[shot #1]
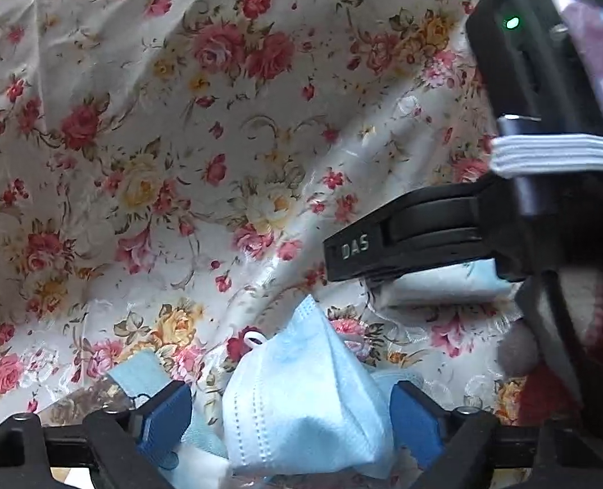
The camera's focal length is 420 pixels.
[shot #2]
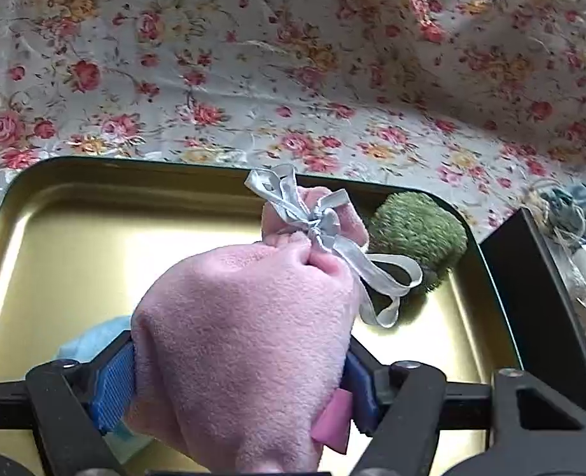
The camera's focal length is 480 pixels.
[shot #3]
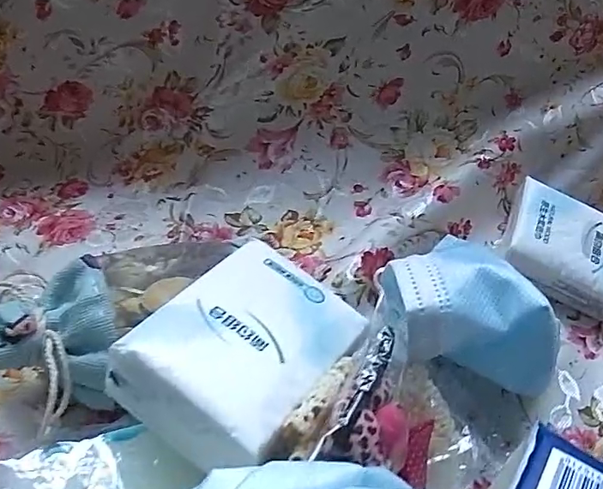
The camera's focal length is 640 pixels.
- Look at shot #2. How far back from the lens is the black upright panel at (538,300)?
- 0.256 m.
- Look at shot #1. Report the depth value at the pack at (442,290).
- 0.217 m.
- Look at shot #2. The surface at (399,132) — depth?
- 0.430 m.
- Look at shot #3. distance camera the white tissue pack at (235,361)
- 0.180 m.
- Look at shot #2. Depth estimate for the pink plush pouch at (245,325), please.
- 0.115 m.
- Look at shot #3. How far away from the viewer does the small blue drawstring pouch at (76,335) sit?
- 0.204 m.
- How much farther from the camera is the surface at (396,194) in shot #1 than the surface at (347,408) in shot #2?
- 0.141 m.
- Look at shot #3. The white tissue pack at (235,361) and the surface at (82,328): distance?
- 0.060 m.
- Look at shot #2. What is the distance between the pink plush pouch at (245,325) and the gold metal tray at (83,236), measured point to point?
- 0.197 m.
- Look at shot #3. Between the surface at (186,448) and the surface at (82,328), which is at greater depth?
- The surface at (82,328).
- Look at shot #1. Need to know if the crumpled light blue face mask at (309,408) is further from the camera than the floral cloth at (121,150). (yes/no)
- No.
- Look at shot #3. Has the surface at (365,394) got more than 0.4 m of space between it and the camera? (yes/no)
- No.
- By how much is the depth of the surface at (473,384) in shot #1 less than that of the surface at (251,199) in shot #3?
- 0.128 m.
